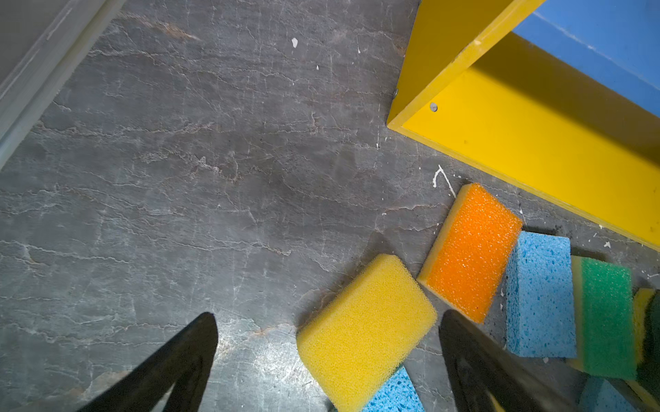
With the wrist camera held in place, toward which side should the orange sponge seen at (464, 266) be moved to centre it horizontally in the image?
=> Left.
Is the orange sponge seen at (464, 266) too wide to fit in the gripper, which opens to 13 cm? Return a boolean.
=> False
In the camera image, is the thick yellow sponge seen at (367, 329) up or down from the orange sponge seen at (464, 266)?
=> Down.
